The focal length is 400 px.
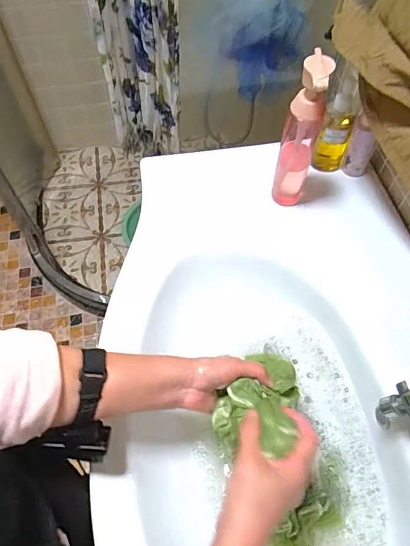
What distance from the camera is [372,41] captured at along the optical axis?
1.583 feet

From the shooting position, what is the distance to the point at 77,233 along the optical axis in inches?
69.45

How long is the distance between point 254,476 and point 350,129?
56.2 centimetres

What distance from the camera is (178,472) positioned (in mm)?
546

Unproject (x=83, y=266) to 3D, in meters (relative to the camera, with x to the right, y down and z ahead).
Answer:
(-0.507, -0.026, 1.661)

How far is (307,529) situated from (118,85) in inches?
28.04

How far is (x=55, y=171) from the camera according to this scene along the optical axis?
6.869 feet

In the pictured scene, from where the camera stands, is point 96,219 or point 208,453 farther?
point 96,219

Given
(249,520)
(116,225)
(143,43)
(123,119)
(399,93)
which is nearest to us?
(249,520)

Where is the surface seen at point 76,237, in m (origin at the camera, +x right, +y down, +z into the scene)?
(-0.562, -0.153, 1.742)

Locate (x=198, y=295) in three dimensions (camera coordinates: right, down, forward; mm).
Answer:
(-10, 37, 651)

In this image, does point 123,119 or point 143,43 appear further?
point 123,119

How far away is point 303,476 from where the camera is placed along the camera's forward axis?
0.364 metres

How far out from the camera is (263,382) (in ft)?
1.533

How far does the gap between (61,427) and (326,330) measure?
0.441m

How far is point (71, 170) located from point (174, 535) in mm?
1844

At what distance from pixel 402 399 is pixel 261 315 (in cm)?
25.9

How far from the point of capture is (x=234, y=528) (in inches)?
12.83

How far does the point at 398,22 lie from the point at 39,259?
147.6cm

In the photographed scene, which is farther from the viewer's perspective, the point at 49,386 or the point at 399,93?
the point at 399,93

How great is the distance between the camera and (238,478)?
350 millimetres

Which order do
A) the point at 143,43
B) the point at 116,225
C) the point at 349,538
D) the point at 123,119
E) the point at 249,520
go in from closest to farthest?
the point at 249,520
the point at 349,538
the point at 143,43
the point at 123,119
the point at 116,225

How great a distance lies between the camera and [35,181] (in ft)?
6.304
